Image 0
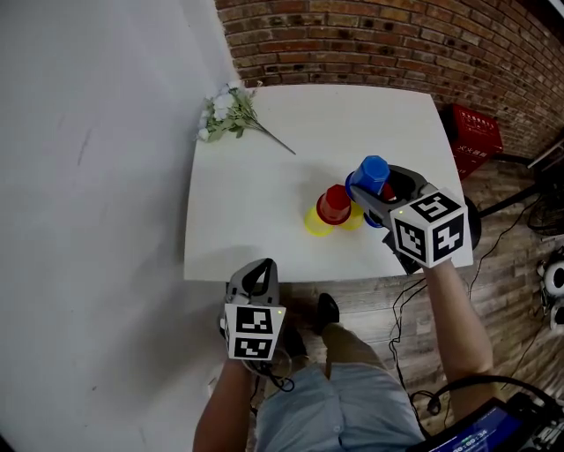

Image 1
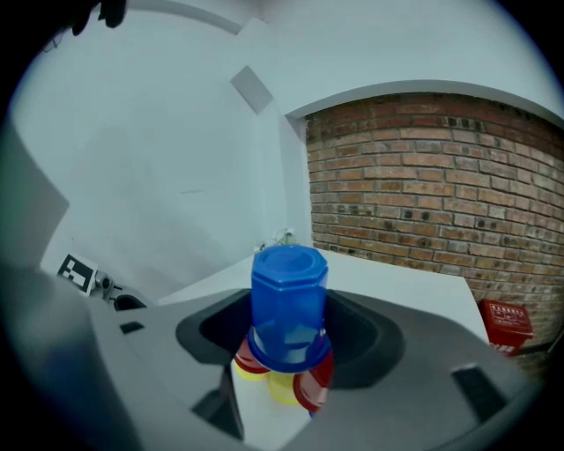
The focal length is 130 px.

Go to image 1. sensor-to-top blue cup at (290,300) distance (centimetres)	6.7
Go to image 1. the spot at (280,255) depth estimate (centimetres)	8.7
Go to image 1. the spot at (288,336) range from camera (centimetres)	6.9
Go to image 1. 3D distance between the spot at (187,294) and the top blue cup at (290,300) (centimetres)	45.8
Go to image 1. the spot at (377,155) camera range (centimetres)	48.9
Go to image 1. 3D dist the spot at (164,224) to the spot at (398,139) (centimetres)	99.6
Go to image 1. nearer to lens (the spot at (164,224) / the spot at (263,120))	spot at (164,224)
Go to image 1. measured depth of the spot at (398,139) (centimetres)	40.9
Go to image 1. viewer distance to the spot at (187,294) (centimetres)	33.9
